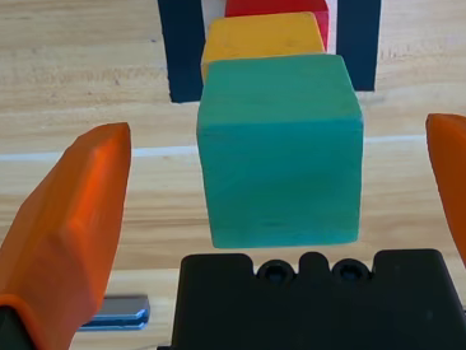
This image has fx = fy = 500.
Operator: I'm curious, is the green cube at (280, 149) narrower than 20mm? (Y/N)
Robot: N
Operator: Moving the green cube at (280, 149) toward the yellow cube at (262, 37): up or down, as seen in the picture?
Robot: up
